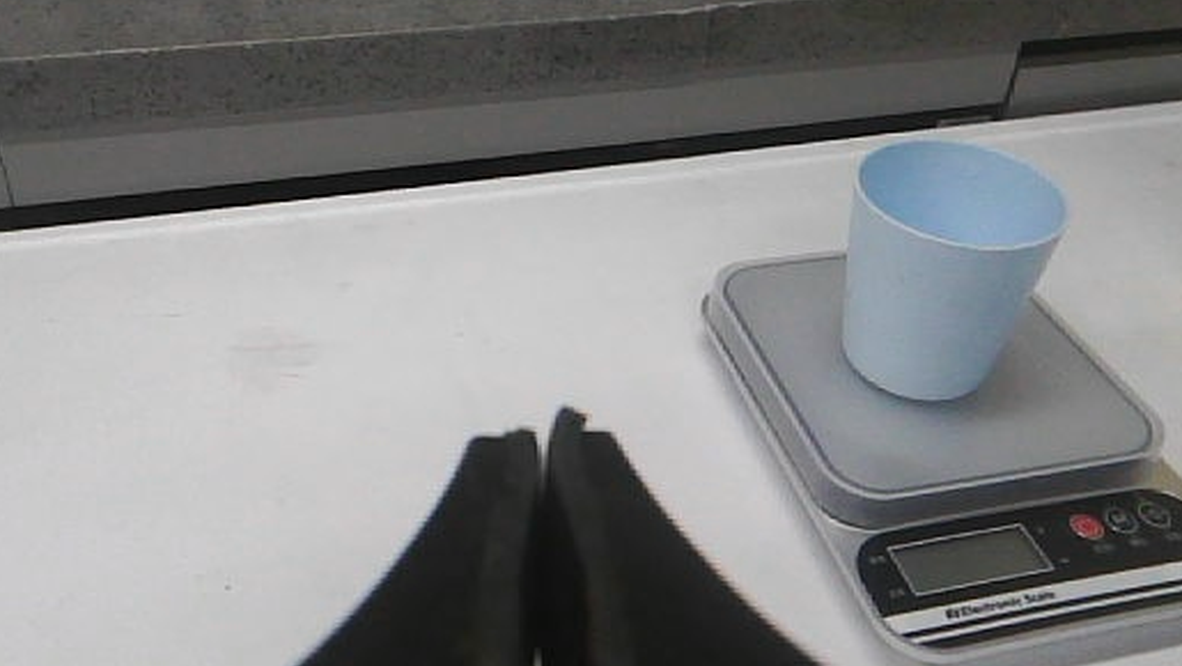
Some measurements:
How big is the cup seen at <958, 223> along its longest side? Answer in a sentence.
The longest side of the cup seen at <958, 223> is approximately 101 mm.
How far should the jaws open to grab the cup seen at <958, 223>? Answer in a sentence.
The real width of the cup seen at <958, 223> is roughly 67 mm.
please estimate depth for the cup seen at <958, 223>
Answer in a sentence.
The distance from the camera to the cup seen at <958, 223> is 453 mm.
